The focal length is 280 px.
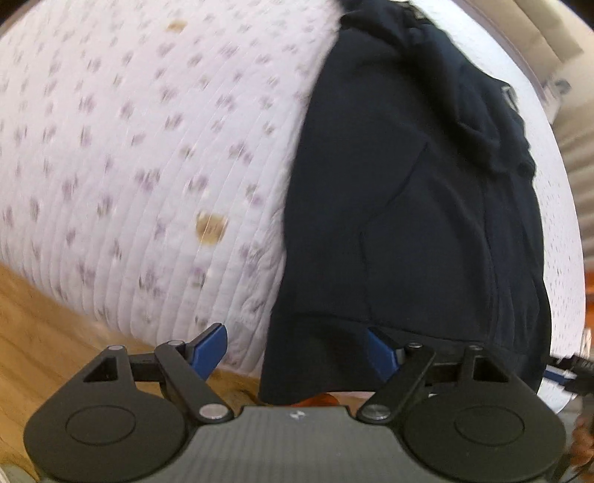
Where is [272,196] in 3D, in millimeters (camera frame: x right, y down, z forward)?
(-20, -50, 208)

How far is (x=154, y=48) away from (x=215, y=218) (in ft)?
0.684

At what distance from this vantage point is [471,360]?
0.078 metres

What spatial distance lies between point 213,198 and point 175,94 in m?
0.112

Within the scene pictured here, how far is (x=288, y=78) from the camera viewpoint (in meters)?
0.239

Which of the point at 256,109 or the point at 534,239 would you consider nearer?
the point at 256,109

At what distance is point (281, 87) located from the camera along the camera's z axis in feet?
0.766

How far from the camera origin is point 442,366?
81 mm

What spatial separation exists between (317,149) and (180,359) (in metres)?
0.189

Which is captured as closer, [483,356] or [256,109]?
[483,356]

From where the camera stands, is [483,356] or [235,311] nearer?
[483,356]

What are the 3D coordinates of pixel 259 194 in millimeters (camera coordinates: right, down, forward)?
(-29, -51, 205)

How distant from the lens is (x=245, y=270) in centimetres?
19.5

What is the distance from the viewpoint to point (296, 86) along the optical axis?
24.1cm

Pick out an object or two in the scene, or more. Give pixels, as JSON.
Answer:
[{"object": "flowered bed cover", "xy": [130, 149]}, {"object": "dark navy garment", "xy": [408, 208]}]

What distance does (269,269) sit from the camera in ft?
0.657

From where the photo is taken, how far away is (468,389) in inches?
2.37

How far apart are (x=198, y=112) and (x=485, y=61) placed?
600 mm
